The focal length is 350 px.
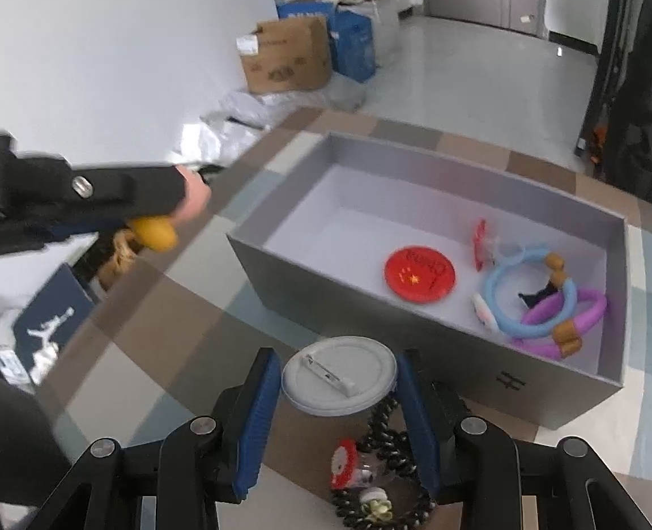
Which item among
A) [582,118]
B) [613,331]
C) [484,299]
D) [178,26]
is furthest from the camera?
[582,118]

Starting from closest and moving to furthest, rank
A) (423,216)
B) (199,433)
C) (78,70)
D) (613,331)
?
(199,433) < (613,331) < (423,216) < (78,70)

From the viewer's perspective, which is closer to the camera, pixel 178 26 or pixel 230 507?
pixel 230 507

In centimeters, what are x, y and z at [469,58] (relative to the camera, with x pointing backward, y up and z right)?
(-138.4, 101.4, 68.8)

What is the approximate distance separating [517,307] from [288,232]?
14.0 cm

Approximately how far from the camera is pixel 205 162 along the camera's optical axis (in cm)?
100.6

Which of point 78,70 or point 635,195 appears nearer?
point 635,195

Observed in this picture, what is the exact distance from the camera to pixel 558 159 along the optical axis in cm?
86.3

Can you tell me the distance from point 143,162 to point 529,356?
3.576ft

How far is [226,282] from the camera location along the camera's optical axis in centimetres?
22.4

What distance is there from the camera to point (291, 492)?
0.457 ft

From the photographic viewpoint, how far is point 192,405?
17.4cm

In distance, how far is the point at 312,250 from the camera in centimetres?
22.8

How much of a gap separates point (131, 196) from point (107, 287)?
0.854 meters

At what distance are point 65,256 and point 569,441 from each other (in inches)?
42.70

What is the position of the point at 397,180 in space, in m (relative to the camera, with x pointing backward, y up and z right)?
(-0.205, 0.051, 0.043)

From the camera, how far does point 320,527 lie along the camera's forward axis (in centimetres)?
12.7

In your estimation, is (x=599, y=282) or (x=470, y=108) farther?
(x=470, y=108)

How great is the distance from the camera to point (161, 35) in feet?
2.542

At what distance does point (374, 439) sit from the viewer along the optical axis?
0.132 m

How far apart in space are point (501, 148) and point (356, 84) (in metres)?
1.012

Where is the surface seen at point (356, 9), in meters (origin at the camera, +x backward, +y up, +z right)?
(-1.118, 1.019, 0.108)

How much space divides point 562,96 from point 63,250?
1893mm
